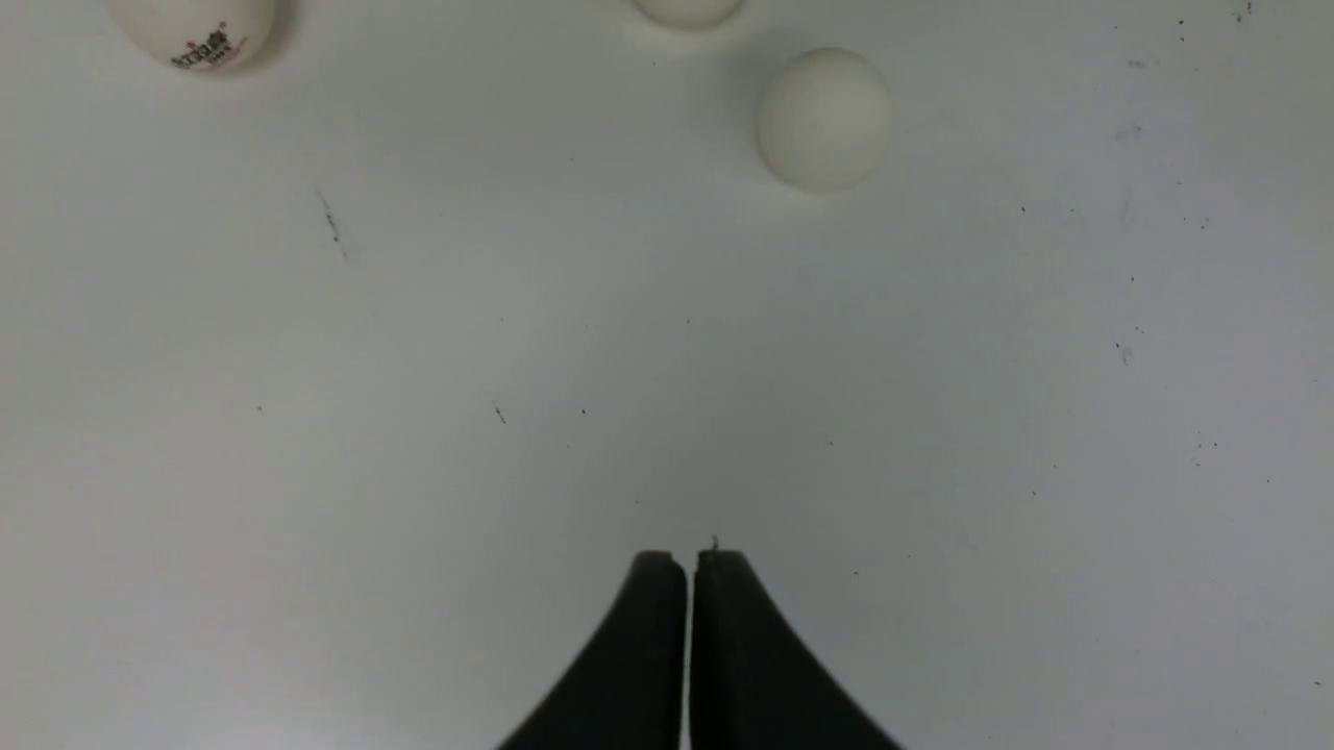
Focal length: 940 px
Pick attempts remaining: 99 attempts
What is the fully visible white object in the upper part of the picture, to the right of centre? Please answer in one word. Ball
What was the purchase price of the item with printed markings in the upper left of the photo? The photo cannot tell.
Estimate depth: the plain ball at x=824, y=119. Roughly is fine. About 0.27 m from the camera.
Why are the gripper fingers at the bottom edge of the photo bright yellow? The gripper fingers are not bright yellow; they are black.
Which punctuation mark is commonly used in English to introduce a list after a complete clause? A colon
Does the plain ball at x=824, y=119 stretch wider than 0.096 m? no
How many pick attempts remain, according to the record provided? 99 attempts
